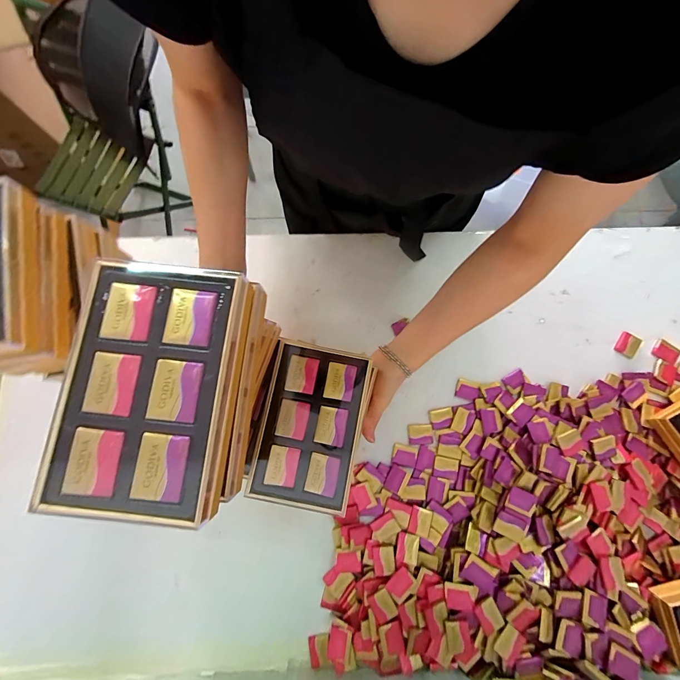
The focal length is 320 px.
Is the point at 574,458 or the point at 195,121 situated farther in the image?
the point at 574,458

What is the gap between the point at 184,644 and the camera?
493 mm

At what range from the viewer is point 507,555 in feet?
1.580

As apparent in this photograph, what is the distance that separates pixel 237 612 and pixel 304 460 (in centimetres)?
37.7

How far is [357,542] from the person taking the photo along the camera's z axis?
1.657ft

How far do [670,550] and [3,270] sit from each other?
0.949 meters

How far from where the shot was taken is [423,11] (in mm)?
158

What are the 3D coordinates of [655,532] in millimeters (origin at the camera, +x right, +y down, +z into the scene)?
(513, 313, 522)

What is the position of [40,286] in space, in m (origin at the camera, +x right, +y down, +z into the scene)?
(-0.308, -0.055, 0.330)

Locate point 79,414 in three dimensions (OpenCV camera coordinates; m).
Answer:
(-0.168, 0.048, 0.207)

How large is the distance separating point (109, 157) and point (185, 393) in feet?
4.137

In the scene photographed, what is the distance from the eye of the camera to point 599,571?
469mm

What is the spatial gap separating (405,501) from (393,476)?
0.139 ft

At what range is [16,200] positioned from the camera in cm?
31.7

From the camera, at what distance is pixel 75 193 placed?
103.9cm

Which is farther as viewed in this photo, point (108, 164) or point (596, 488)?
point (108, 164)

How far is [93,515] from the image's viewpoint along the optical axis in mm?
198

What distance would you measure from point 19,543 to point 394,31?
79.6cm

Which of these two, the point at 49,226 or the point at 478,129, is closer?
the point at 478,129

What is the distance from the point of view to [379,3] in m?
0.159

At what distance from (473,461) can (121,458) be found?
19.58 inches

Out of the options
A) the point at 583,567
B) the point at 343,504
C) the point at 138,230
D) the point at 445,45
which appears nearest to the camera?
the point at 445,45

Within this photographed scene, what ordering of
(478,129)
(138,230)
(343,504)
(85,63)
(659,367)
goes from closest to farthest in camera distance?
1. (478,129)
2. (343,504)
3. (659,367)
4. (85,63)
5. (138,230)
